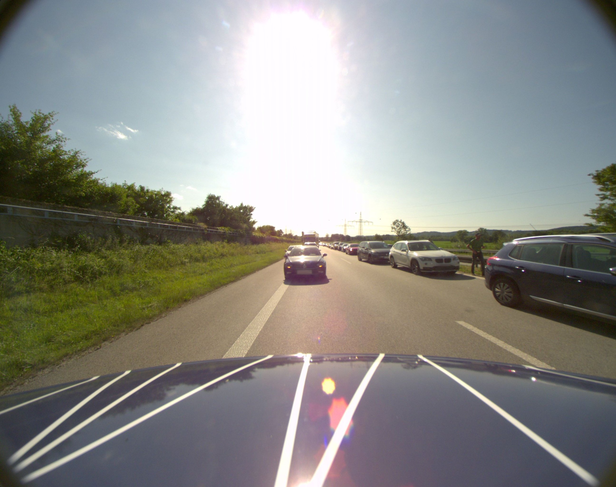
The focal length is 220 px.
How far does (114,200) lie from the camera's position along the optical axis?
1043 cm

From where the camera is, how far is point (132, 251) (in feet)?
31.2

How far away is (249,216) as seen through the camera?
31121 mm

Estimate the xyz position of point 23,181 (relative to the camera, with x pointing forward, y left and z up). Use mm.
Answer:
(6950, 9187, 2055)

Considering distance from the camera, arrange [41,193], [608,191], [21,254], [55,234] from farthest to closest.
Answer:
[608,191] > [41,193] > [55,234] > [21,254]

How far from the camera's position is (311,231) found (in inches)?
1675

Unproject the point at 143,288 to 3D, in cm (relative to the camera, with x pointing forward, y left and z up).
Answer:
(794, 607, -157)

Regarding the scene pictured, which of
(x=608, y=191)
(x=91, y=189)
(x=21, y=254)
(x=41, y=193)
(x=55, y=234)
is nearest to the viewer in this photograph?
(x=21, y=254)

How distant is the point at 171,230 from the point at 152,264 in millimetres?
4057

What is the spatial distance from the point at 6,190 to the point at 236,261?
466 inches

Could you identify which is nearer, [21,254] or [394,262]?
[21,254]

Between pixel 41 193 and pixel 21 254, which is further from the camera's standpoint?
pixel 41 193

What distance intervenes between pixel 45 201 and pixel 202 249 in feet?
24.9

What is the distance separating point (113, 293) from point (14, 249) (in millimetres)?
2795

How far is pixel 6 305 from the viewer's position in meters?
4.95

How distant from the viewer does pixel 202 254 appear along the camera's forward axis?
1443cm

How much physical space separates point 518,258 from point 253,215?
99.6 ft

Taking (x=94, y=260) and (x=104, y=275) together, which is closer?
(x=104, y=275)

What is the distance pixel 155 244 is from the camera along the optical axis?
1203 cm

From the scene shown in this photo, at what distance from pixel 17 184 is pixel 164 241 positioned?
19.4 feet

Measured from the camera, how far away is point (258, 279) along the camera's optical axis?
35.1 feet

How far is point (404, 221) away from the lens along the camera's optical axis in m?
66.3

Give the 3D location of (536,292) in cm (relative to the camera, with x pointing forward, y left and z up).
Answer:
(415, -436, -89)
